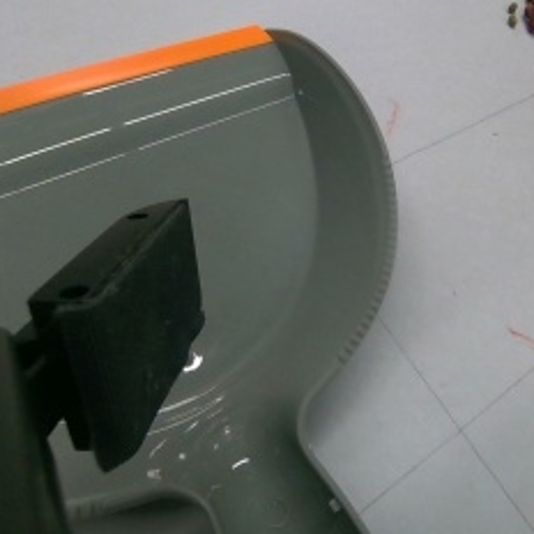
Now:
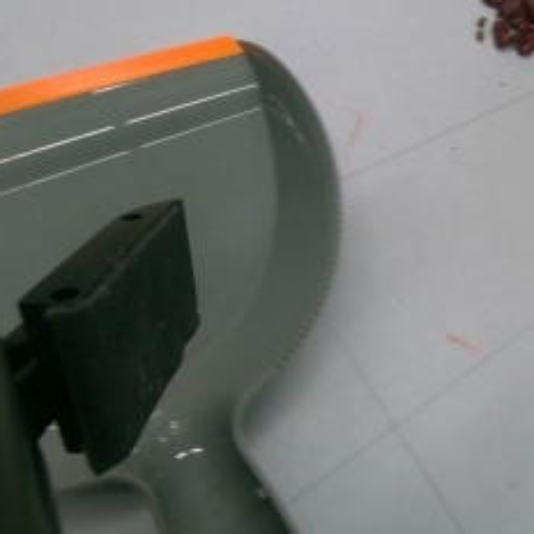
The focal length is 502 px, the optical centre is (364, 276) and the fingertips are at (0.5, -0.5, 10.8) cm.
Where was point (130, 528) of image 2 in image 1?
out of view
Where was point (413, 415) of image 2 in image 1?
[478, 416]
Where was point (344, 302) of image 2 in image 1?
[397, 296]
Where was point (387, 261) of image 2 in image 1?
[439, 252]
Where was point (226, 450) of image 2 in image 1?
[290, 457]
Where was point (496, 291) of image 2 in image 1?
out of view
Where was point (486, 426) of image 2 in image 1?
out of view
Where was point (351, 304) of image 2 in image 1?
[404, 299]
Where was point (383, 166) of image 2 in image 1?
[424, 154]
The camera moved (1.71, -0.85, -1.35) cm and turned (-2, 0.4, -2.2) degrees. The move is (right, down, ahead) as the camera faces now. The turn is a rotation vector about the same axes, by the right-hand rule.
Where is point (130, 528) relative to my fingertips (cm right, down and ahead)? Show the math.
Match in image 1: out of view, so can't triangulate
Depth by eye ≈ 14.5 cm
Right of the camera = (x − centre x) × depth ÷ focal length = (130 − 364) × 14.5 ÷ 502 = -6.8 cm
Down from the camera = (y − centre y) × depth ÷ focal length = (528 − 276) × 14.5 ÷ 502 = 7.3 cm
Offset = (right, down, depth) − fingertips = (-6.8, 7.3, 14.5) − (0.5, -0.5, 10.8) = (-7.3, 7.8, 3.7) cm
Would closing now pinch that exact spot? no
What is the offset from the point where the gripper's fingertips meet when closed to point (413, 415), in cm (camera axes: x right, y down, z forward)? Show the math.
Match in image 1: (478, 416)
Lens distortion: small
Corrected for the turn = (478, 416) rotated by (2, -0.4, 2.2) degrees = (468, 401)
Disparity in x = 468 − 413 = 55 px
Pixels from centre = 468 − 364 = 104 px
Depth = (focal length × move right − pixels from centre × move ahead) ÷ disparity = (502 × 1.71 − 104 × (-1.35)) ÷ 55 = (858.42 − (-140.4)) ÷ 55 = 998.82 ÷ 55 = 18.2 cm
Right of the camera = (x − centre x) × depth ÷ focal length = (413 − 364) × 18.2 ÷ 502 = 1.8 cm
Down from the camera = (y − centre y) × depth ÷ focal length = (415 − 276) × 18.2 ÷ 502 = 5.0 cm
Offset = (right, down, depth) − fingertips = (1.8, 5.0, 18.2) − (0.5, -0.5, 10.8) = (1.3, 5.5, 7.4) cm
Would closing now pinch that exact spot? no
